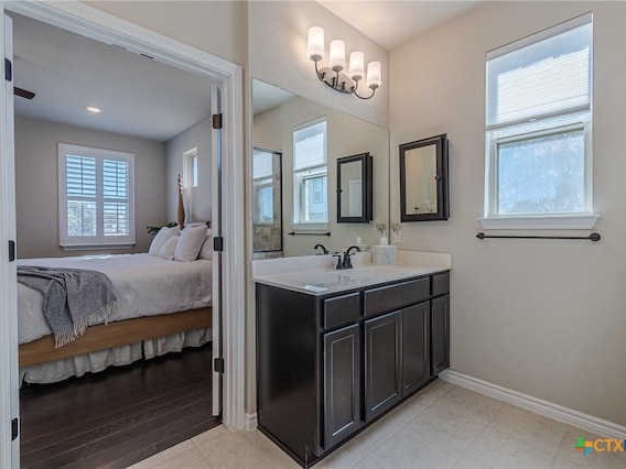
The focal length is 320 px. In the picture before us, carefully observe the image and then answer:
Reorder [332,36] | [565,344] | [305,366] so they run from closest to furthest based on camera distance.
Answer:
[305,366] < [565,344] < [332,36]

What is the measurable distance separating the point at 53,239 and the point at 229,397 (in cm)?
460

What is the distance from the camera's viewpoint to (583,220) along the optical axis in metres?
1.91

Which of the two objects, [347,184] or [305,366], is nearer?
[305,366]

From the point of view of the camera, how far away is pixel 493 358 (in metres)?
2.33

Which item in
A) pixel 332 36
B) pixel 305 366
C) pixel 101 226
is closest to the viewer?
pixel 305 366

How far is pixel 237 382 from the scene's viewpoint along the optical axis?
6.41ft

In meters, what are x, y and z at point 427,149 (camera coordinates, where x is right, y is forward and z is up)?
(0.96, 2.64, 0.71)

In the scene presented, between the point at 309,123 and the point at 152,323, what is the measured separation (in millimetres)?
2244

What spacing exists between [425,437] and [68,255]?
5.53 m

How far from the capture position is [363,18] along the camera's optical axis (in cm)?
248

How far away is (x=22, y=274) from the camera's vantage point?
2.46 meters

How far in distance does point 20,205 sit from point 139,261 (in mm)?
2518

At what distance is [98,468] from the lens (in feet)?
5.34

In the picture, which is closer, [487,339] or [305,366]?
[305,366]

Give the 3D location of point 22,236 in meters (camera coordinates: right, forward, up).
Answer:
(-4.21, 4.63, -0.02)

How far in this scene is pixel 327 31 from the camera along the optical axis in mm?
2409

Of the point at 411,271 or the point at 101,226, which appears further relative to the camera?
the point at 101,226

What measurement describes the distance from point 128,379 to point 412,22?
3.70m

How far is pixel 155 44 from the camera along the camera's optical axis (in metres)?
1.63

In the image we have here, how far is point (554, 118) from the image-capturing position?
2.05 m

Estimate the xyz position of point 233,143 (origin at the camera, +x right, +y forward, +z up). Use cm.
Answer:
(-48, 192, 55)

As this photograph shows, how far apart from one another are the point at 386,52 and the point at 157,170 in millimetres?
4599
